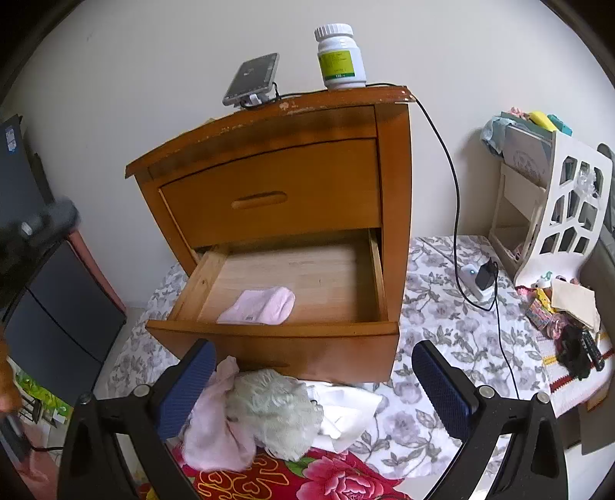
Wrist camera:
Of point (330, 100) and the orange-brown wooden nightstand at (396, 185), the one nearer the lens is point (330, 100).
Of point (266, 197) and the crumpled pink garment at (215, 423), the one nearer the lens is the crumpled pink garment at (215, 423).
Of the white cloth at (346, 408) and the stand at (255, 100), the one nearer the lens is the stand.
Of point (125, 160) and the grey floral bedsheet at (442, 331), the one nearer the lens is the grey floral bedsheet at (442, 331).
